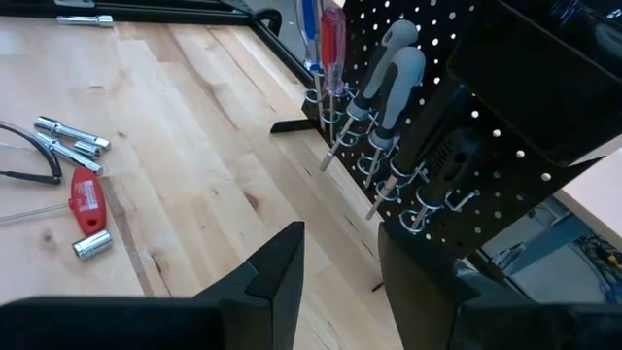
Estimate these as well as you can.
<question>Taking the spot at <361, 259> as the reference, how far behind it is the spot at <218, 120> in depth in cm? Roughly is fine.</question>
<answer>8</answer>
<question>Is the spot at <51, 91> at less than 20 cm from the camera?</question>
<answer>nope</answer>
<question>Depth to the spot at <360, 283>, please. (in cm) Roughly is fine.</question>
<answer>34</answer>
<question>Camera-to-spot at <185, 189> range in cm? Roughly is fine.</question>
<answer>35</answer>
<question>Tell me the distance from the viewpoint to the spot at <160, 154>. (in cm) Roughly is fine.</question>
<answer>37</answer>
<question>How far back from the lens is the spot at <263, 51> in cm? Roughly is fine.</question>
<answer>62</answer>
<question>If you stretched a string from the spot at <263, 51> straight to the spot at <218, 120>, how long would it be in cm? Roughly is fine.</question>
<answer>25</answer>
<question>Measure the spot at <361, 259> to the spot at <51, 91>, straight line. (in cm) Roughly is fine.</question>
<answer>42</answer>
